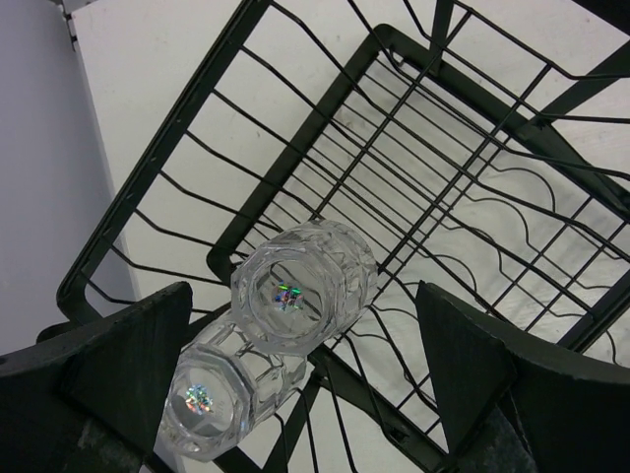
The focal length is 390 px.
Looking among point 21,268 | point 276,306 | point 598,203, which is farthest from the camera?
point 21,268

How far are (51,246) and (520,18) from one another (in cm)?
54.4

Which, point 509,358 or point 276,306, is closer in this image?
point 509,358

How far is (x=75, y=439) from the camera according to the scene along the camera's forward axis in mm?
82

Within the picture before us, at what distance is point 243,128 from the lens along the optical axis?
0.431 metres

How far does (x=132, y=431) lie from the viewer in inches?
4.13

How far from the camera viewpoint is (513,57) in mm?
364

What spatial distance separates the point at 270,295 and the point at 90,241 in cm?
10.8

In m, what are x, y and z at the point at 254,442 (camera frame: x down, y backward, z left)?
(0.243, -0.455, 0.080)

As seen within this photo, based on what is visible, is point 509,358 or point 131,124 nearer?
point 509,358

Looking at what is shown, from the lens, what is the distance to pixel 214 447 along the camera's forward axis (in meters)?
0.168

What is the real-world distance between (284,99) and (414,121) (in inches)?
5.60

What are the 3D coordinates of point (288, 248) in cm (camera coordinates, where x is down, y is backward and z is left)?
(0.4, -15.6, 1.3)

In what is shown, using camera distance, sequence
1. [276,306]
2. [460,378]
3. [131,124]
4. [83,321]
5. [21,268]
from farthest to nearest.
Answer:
[131,124] → [21,268] → [83,321] → [276,306] → [460,378]

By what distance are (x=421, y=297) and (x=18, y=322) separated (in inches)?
16.39

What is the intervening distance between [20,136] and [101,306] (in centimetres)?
21.3

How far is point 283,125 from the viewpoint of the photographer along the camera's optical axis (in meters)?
0.418

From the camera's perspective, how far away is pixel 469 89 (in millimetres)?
332

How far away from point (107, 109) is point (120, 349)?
47.3cm

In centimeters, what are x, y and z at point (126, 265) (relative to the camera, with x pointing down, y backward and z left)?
(3.4, -50.7, 25.9)

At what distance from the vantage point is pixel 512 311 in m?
0.368

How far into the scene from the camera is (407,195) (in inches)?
15.08

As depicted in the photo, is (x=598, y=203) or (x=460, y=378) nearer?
(x=460, y=378)
